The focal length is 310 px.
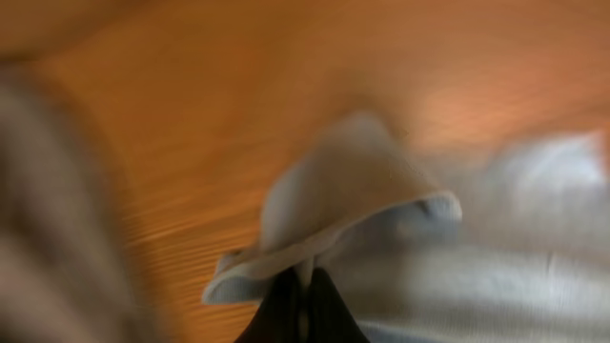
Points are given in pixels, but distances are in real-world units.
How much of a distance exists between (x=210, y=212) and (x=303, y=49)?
0.383 feet

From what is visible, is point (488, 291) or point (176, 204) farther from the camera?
point (176, 204)

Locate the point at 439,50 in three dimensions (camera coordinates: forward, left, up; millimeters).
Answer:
(160, -70, 63)

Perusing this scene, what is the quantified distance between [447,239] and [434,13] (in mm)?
116

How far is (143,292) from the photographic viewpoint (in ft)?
0.704

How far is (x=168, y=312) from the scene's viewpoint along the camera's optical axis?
0.213m

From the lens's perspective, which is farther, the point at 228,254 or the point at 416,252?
the point at 228,254

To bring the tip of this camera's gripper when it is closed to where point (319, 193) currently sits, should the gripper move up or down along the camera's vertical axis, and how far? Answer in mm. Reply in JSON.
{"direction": "up", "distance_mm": 23}

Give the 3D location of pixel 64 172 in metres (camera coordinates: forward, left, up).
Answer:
(0.216, 0.171, 0.000)

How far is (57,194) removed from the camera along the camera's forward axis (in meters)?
0.212

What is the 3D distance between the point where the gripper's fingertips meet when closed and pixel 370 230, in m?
0.069

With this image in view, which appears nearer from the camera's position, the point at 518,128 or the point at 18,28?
the point at 518,128

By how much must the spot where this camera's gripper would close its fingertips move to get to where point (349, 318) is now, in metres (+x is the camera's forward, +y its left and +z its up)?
(-0.032, -0.010, 0.004)

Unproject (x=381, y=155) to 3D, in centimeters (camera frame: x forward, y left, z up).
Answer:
(16.1, -3.9, 0.9)

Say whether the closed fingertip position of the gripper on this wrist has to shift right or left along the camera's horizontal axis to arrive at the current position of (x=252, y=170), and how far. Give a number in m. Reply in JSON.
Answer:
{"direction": "left", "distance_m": 0.032}

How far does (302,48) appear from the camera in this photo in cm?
17.8

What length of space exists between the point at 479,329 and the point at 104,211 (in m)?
0.242

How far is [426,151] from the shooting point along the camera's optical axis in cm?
16.5

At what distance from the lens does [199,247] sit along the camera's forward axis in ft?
0.668

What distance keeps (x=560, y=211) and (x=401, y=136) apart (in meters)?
0.081

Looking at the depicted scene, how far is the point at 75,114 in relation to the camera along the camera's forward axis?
0.223 meters

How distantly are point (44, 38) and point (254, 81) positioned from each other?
0.168m

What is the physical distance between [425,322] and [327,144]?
0.340 feet

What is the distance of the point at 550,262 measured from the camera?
143 mm

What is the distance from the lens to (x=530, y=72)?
15.0cm
